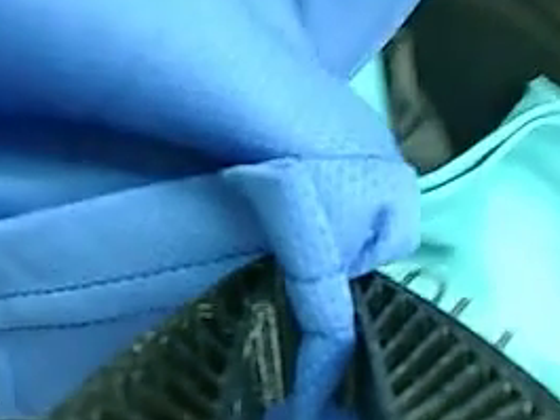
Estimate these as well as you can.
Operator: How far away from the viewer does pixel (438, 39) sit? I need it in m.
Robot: Along the camera's viewing axis, pixel (438, 39) is 0.250 meters out.
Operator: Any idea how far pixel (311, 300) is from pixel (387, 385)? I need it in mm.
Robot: Going straight from pixel (311, 300) to pixel (387, 385) covers 23 millimeters.
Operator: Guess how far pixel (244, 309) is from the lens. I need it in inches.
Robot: The z-distance from the camera to pixel (244, 309) is 4.9 inches.
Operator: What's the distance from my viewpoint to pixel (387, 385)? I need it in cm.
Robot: The depth of pixel (387, 385) is 10.7 centimeters.
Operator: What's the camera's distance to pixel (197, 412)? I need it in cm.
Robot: Looking through the camera, pixel (197, 412) is about 10.5 centimeters away.
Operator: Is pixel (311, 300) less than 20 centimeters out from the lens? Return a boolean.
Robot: true
